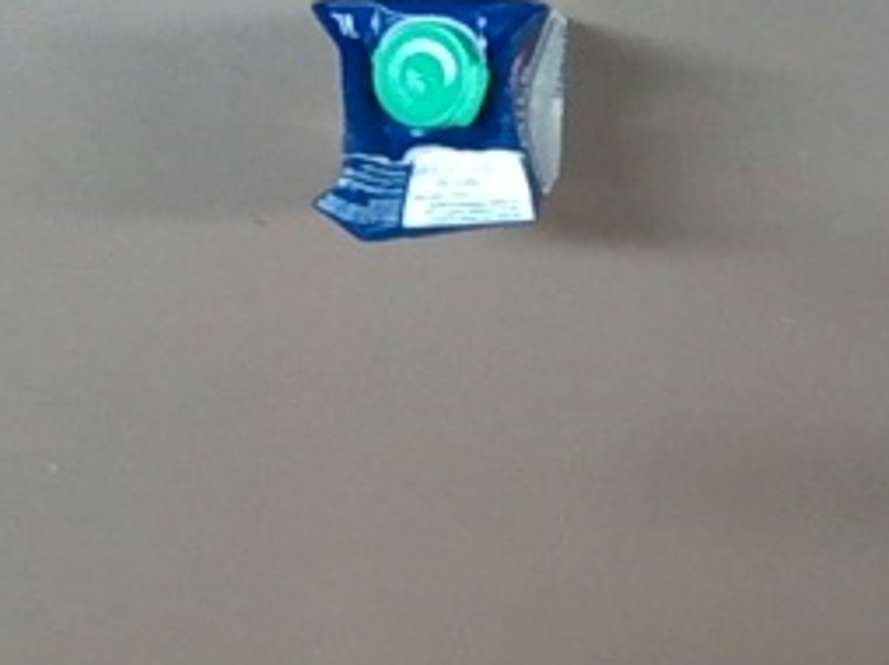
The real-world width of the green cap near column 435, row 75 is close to 3 centimetres.
